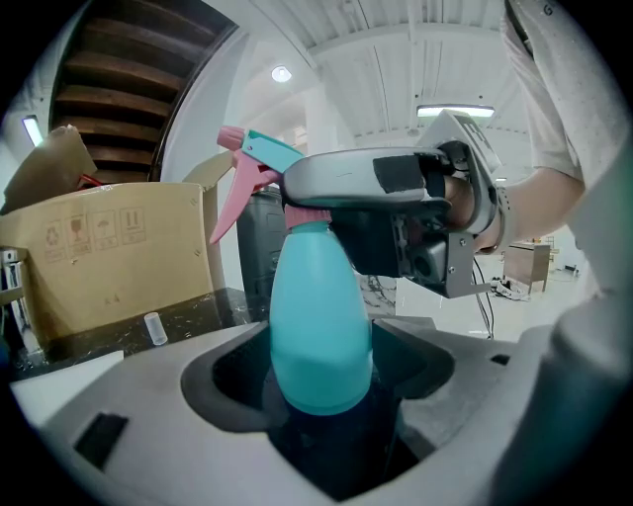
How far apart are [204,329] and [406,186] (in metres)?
0.307

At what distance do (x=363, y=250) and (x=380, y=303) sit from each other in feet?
1.870

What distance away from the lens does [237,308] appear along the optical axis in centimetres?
26.7

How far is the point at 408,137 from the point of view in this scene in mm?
2149

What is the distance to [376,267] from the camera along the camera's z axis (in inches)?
5.75

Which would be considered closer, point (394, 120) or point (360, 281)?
point (360, 281)

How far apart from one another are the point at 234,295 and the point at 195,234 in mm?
178

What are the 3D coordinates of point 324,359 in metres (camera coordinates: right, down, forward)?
(0.003, 0.057, 0.068)

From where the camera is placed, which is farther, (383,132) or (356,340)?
(383,132)

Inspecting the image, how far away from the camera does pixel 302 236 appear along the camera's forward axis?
0.083m

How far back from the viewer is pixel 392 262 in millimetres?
141

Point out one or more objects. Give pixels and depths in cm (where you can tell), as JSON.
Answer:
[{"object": "spray bottle", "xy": [319, 317], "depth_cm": 7.2}, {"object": "pink trigger", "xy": [228, 203]}]

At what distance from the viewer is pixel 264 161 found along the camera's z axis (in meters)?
0.085

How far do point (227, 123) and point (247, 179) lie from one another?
0.845 m

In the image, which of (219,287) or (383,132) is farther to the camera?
(383,132)

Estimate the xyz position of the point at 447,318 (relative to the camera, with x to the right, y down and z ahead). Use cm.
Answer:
(162.7, 86.8, 145.0)

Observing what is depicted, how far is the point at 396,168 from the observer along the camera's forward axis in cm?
6.9

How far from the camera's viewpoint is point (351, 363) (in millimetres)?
70
